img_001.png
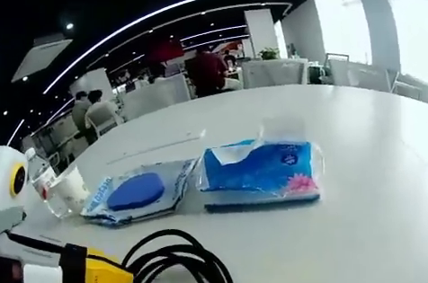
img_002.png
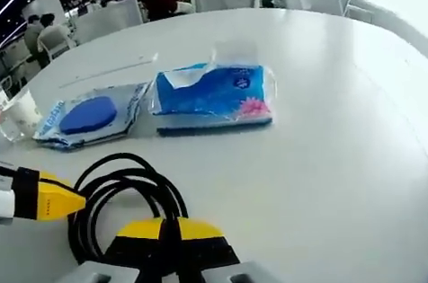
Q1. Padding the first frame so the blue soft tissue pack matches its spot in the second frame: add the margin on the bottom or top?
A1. Bottom.

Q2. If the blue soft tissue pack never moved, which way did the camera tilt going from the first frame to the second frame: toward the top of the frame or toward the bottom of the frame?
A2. Toward the bottom of the frame.

